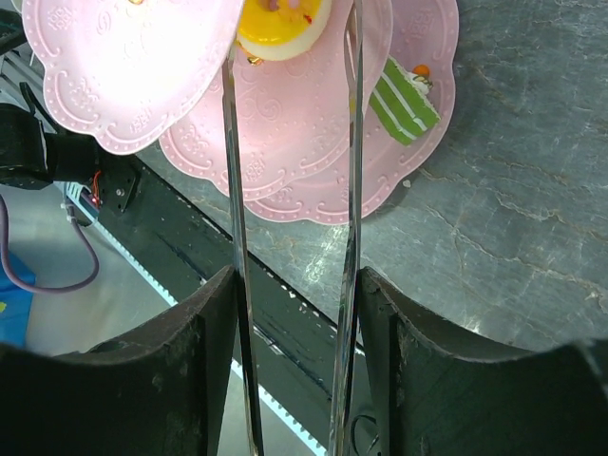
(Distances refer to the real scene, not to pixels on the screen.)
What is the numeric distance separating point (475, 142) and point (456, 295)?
0.413ft

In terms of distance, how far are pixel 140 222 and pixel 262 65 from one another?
314 millimetres

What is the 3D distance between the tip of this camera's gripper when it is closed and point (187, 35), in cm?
11.2

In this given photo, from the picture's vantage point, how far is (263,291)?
0.404m

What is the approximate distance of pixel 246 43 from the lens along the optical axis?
0.797 ft

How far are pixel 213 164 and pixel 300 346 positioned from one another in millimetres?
208

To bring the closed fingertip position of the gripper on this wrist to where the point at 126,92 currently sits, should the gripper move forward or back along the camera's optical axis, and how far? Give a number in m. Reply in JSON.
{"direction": "forward", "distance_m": 0.032}

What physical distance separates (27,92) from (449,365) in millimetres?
590

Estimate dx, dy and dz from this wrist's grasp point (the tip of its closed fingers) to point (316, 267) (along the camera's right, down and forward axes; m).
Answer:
(0.016, 0.020, 0.223)

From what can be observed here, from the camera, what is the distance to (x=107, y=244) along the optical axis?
0.531 meters

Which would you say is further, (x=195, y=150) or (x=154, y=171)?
(x=154, y=171)

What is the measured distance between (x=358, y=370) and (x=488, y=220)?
0.181m

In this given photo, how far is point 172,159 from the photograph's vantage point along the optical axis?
296 millimetres

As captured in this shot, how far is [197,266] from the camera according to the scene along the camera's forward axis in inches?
17.63

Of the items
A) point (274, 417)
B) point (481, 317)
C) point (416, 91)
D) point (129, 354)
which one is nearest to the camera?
point (129, 354)

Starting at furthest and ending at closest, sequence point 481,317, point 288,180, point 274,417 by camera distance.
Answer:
1. point 274,417
2. point 481,317
3. point 288,180

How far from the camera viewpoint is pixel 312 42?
0.233 m

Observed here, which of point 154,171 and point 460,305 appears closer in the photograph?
point 460,305

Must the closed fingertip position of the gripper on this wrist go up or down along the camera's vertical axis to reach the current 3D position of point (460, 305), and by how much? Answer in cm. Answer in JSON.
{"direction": "down", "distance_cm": 4.6}

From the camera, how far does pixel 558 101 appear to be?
0.879 ft

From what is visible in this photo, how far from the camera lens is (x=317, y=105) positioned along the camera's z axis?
0.245 metres

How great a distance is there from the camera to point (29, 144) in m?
0.419

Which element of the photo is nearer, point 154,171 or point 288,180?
point 288,180

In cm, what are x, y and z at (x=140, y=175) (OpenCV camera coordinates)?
(-21.4, -7.1, 48.8)

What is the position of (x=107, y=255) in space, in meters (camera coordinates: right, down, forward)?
(-0.280, 0.037, 0.532)

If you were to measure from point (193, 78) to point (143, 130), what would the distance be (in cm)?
3.6

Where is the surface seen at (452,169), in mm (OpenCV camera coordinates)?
(124, -49, 306)
